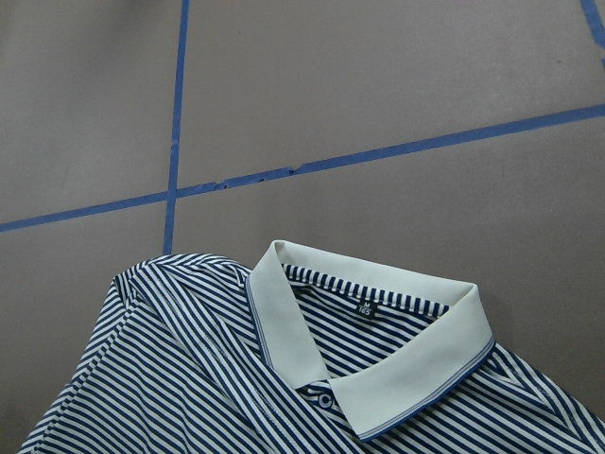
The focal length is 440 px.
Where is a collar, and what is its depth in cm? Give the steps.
Pixel: (383, 394)
Opposite edges: (257, 325), (469, 373)
Span in the image = sqrt((469 - 257)^2 + (373 - 325)^2) = 217 px
Real span ≈ 15.9 cm
Depth = focal length * real span / span in the image = 440 * 15.9 / 217 = 32.2 cm
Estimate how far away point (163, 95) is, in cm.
49.0
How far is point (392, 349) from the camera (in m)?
0.317
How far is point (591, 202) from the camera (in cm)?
31.1
